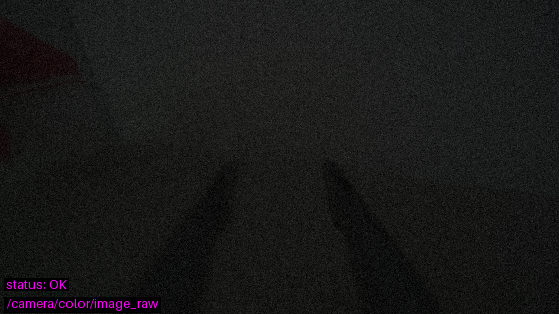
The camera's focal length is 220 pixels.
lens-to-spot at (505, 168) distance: 43 centimeters
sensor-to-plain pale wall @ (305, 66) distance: 50 centimeters
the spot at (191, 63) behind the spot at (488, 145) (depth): 18 centimeters
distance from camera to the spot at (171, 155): 43 centimeters
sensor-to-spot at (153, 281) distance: 5 centimeters
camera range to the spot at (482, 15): 35 centimeters
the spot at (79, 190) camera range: 32 centimeters
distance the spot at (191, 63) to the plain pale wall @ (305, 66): 34 centimeters
